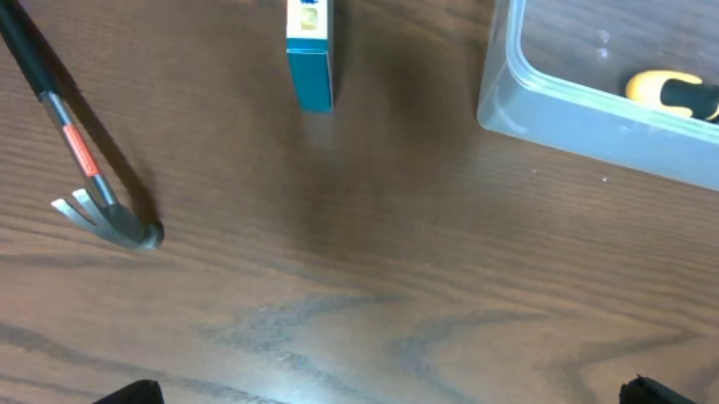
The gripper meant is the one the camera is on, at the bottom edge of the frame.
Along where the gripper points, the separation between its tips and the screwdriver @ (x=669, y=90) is 23.6 cm.
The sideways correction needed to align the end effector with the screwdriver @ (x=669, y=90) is 17.7 cm right.
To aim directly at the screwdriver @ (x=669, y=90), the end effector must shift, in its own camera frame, up.
